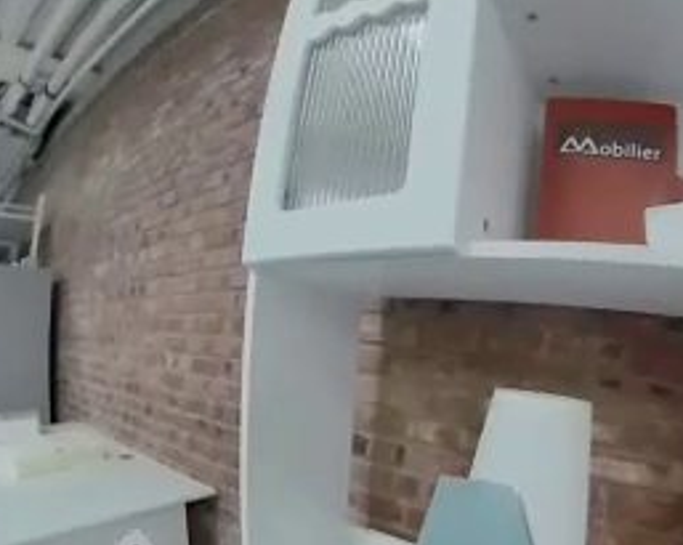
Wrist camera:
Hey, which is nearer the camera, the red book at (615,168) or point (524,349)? The red book at (615,168)
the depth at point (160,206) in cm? 150.4 cm
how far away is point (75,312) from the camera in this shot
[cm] 203.0 cm
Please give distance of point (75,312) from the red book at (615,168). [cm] 235.1 cm
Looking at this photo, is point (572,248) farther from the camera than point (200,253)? No
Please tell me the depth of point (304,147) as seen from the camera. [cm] 53.1 cm
